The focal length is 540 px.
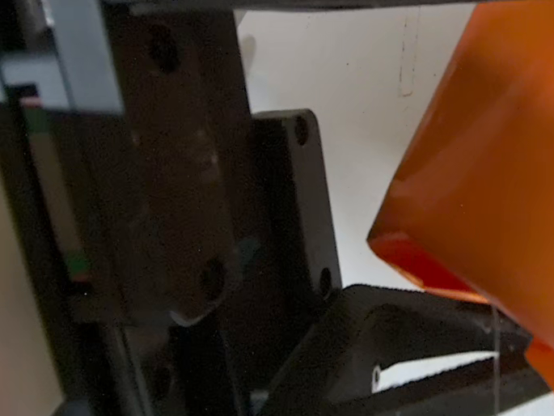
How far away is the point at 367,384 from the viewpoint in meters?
0.134

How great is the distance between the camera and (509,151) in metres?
0.097

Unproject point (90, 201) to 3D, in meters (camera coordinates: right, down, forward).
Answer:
(-0.027, -0.001, 0.107)

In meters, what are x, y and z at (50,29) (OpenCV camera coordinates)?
(-0.033, -0.027, 0.106)

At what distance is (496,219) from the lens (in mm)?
95

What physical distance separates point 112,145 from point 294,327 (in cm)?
6.6

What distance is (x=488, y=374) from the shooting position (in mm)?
105

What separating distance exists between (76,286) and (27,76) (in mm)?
35

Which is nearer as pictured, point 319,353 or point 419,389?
point 419,389

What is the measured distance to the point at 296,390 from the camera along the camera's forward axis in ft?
0.409

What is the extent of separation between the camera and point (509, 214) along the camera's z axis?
9.3 cm

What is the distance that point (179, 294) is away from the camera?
10.8cm

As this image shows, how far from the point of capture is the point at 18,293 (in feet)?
0.367

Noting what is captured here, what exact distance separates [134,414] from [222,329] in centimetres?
2.0

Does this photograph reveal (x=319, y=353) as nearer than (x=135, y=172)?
No
